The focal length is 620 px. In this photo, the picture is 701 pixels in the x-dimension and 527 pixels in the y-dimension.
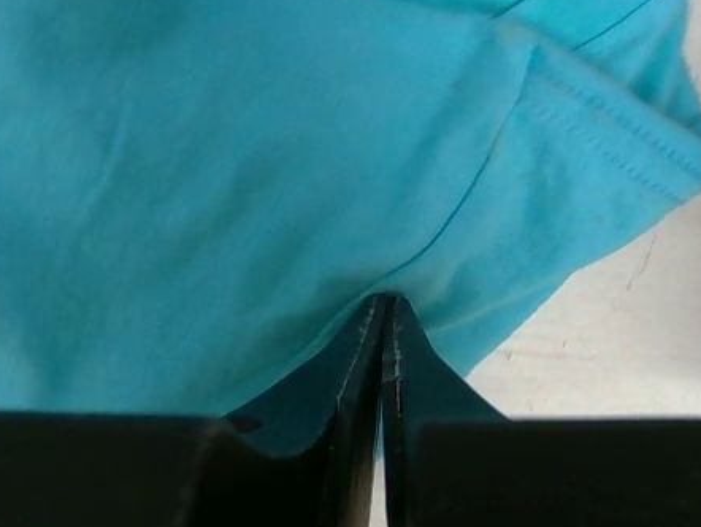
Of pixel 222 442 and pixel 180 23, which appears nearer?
pixel 222 442

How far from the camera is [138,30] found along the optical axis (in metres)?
0.137

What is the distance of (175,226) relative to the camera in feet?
0.492

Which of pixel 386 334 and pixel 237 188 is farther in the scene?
pixel 237 188

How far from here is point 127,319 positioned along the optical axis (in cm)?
15.6

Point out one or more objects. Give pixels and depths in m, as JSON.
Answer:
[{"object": "cloth", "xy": [222, 121], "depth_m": 0.144}]

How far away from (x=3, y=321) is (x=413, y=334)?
0.099m

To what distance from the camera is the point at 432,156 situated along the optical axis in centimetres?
14.6

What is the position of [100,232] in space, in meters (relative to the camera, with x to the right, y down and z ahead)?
(-0.058, -0.007, 0.150)

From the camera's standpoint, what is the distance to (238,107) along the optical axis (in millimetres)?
143

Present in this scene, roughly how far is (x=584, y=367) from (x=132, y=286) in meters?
0.122

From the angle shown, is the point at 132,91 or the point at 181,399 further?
the point at 181,399

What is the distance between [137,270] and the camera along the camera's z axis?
15.3cm

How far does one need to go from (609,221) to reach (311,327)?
0.080 metres

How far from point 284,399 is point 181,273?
0.247ft

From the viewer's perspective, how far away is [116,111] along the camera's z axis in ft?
0.467

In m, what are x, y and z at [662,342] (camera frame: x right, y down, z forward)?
(0.090, 0.023, 0.172)

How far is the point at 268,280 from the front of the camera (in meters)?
0.154
